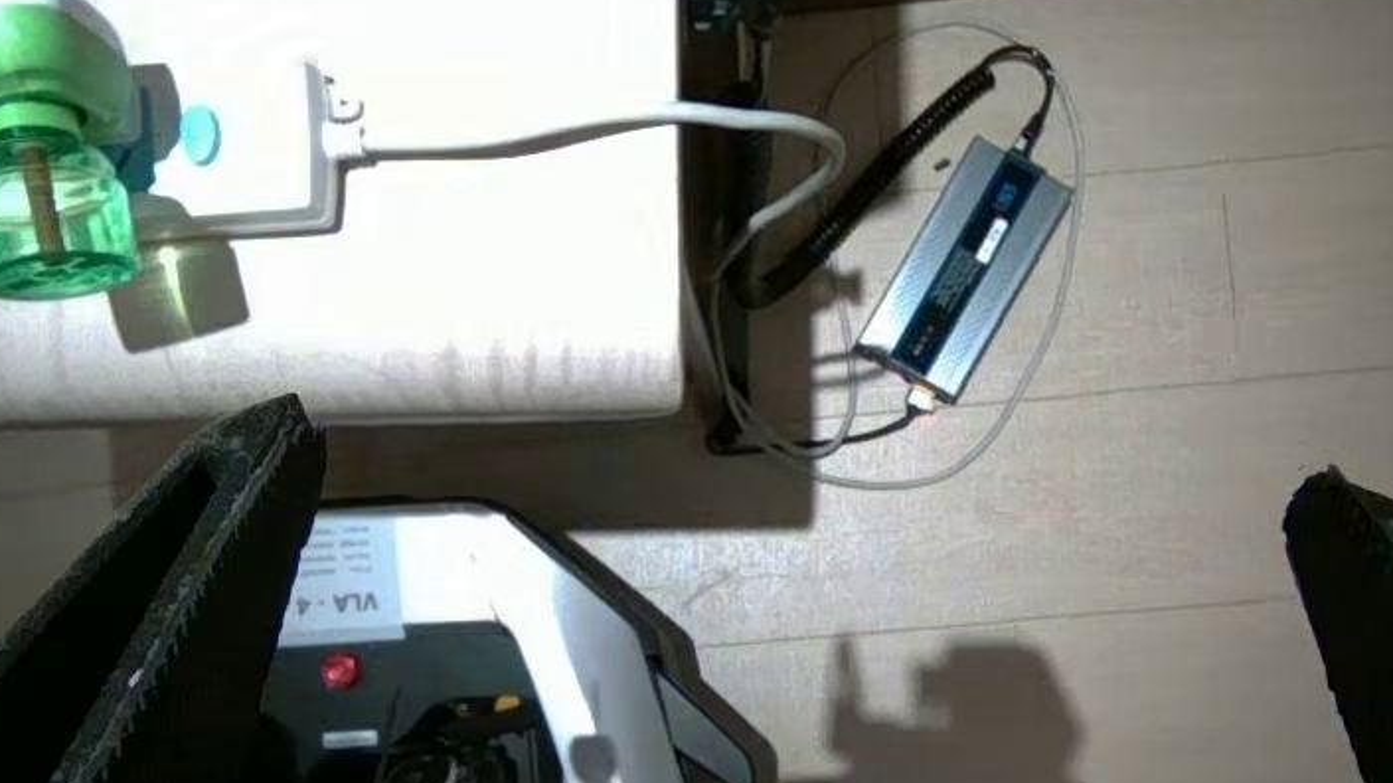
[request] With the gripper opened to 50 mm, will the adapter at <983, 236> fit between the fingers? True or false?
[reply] false
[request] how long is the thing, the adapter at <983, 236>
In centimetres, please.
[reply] 21.1 cm
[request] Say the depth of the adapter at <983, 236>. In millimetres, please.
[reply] 1096 mm
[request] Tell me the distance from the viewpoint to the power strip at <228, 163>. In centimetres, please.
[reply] 39.9 cm
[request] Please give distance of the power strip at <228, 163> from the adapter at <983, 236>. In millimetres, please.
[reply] 809 mm
